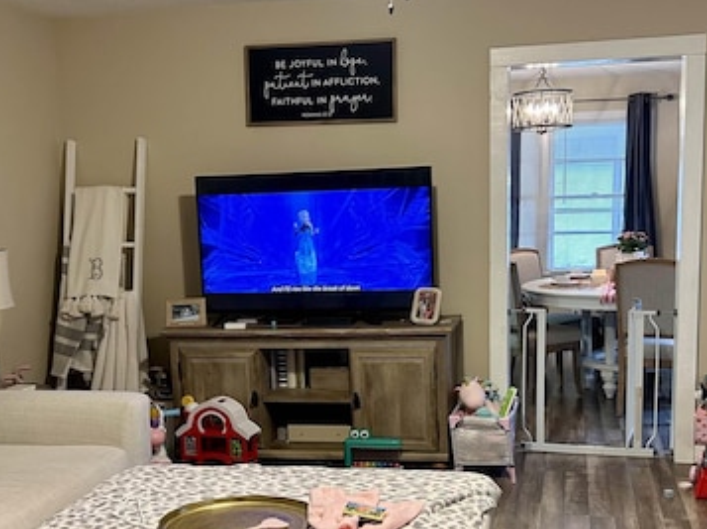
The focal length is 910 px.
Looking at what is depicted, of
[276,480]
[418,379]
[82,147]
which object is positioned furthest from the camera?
[82,147]

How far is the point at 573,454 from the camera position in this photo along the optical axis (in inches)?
180

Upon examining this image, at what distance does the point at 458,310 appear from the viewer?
4629 millimetres

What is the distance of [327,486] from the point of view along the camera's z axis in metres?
2.63

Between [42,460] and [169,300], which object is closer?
[42,460]

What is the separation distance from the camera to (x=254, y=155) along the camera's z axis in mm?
4773

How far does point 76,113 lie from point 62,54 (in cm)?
32

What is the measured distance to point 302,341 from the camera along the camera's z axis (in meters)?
4.32

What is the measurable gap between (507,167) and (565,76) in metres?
3.09

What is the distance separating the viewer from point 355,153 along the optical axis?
4666 millimetres

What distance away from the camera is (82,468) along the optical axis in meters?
3.04

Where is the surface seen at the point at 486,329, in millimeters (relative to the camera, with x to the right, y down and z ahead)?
(671, 332, 4608)

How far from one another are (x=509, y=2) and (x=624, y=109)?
314 centimetres

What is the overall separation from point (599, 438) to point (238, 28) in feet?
9.34

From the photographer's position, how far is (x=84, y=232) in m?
4.84

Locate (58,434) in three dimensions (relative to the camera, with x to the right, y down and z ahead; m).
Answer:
(-1.09, 0.63, 3.35)

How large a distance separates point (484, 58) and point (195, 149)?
5.11ft

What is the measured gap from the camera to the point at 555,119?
21.2ft

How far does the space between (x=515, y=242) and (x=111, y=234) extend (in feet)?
12.5

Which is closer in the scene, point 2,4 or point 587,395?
point 2,4

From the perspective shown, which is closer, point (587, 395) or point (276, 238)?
point (276, 238)

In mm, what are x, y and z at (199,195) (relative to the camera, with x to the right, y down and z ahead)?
(-774, -345, 4607)

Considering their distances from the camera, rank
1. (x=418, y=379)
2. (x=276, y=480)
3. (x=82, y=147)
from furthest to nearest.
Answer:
(x=82, y=147) → (x=418, y=379) → (x=276, y=480)
